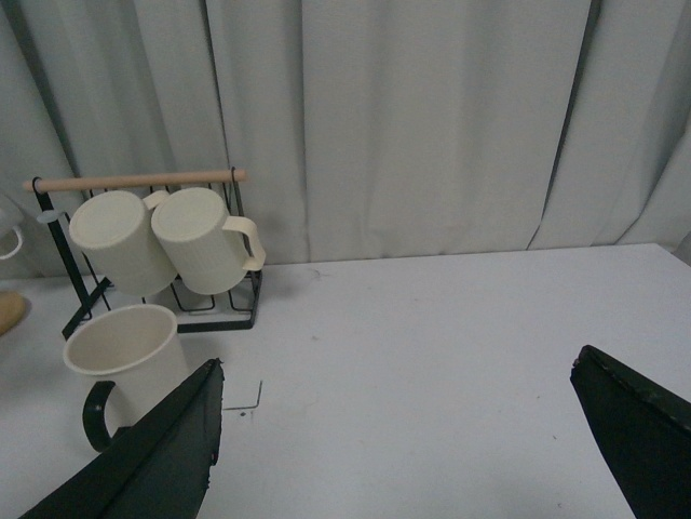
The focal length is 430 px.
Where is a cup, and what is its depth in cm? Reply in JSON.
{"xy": [200, 237], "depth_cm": 41.4}
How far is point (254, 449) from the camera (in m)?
0.379
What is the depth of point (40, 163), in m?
0.522
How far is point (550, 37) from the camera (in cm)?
46.8
